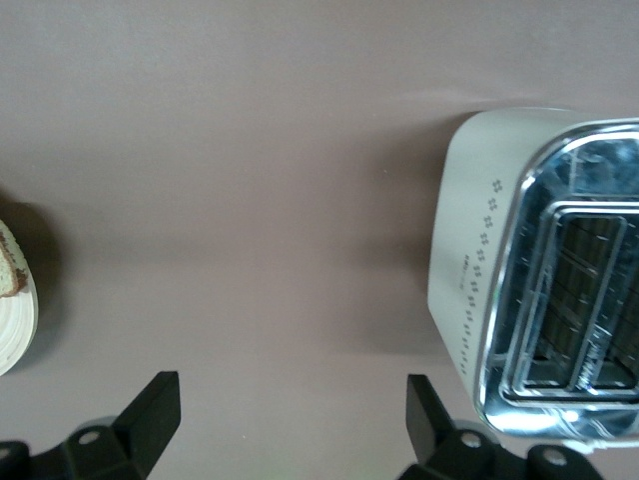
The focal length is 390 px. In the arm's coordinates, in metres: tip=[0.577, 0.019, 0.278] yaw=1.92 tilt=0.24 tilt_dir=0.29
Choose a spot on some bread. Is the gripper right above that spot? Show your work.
Bread: pixel (12, 259)
Going straight down, the gripper lands at: (312, 208)
Gap right in the picture ~ -0.321 m
Gap up in the picture ~ -0.044 m
Picture right, in the arm's axes = (cos(yaw), sin(yaw)) = (cos(1.92), sin(1.92)) = (-0.342, 0.940)
Picture up, in the arm's axes = (-sin(yaw), cos(yaw)) = (-0.940, -0.342)
Move = gap right * picture right + gap up * picture up = -0.321 * (-0.342, 0.940) + (-0.044) * (-0.940, -0.342) = (0.151, -0.287) m
New position = tip + move = (0.577, 0.019) + (0.151, -0.287) = (0.728, -0.268) m
Length of the move = sqrt(0.151**2 + (-0.287)**2) = 0.324 m
Lined up (within 0.02 m)? 0.324 >= 0.02, so no
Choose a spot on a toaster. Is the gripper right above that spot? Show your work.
Toaster: pixel (533, 275)
Going straight down, the gripper lands at: (312, 208)
Gap right in the picture ~ 0.150 m
Gap up in the picture ~ 0.003 m
Picture right, in the arm's axes = (cos(yaw), sin(yaw)) = (cos(1.92), sin(1.92)) = (-0.342, 0.940)
Picture up, in the arm's axes = (-sin(yaw), cos(yaw)) = (-0.940, -0.342)
Move = gap right * picture right + gap up * picture up = 0.150 * (-0.342, 0.940) + 0.003 * (-0.940, -0.342) = (-0.054, 0.140) m
New position = tip + move = (0.577, 0.019) + (-0.054, 0.140) = (0.523, 0.159) m
Length of the move = sqrt((-0.054)**2 + 0.140**2) = 0.150 m
Lined up (within 0.02 m)? 0.150 >= 0.02, so no
